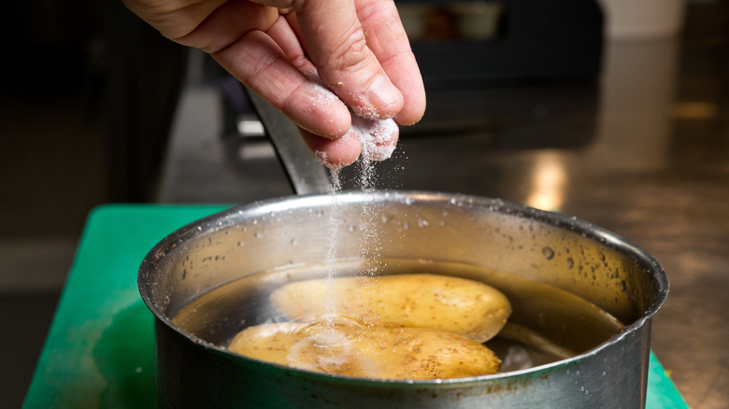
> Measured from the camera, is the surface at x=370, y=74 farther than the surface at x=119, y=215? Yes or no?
No
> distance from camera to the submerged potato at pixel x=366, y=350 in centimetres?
40.4 cm
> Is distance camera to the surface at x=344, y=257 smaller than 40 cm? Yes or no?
No
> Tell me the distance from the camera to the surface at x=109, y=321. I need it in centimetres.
47.6 cm
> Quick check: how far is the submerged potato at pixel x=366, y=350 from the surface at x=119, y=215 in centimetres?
23.2 cm
